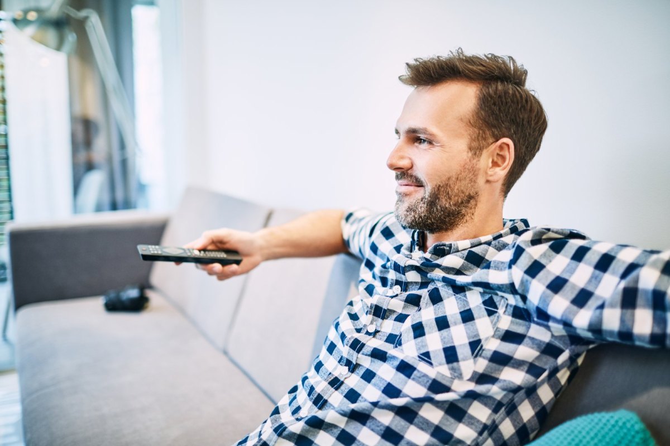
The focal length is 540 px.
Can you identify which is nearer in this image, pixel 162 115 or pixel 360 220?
pixel 360 220

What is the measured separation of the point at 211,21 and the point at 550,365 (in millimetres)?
2358

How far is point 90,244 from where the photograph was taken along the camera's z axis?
2.19 meters

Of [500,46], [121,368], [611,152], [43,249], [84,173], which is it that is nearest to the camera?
[611,152]

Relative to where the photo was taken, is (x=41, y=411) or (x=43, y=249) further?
(x=43, y=249)

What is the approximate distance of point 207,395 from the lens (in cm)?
136

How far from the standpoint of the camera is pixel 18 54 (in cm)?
246

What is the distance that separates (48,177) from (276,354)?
71.8 inches

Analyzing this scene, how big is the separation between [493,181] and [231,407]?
825 mm

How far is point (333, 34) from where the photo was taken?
171 centimetres

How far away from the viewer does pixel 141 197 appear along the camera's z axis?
2.92 metres

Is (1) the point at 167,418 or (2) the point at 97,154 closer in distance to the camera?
(1) the point at 167,418

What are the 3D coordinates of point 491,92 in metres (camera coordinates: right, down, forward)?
(0.28, -0.23, 0.95)

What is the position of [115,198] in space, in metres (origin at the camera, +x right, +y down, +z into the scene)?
(-1.16, -0.13, 2.83)

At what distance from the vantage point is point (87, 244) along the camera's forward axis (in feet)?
7.17

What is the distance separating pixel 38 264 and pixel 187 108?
42.9 inches

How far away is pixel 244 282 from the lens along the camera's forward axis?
167 centimetres

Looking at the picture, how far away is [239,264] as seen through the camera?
4.00ft

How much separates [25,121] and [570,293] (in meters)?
2.58

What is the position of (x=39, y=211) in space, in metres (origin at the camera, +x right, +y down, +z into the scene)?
(-1.44, -0.05, 2.61)

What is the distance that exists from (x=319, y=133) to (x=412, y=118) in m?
0.85

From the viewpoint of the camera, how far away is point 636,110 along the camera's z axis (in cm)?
92

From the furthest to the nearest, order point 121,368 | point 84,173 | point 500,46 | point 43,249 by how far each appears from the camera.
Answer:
point 84,173 > point 43,249 > point 121,368 > point 500,46
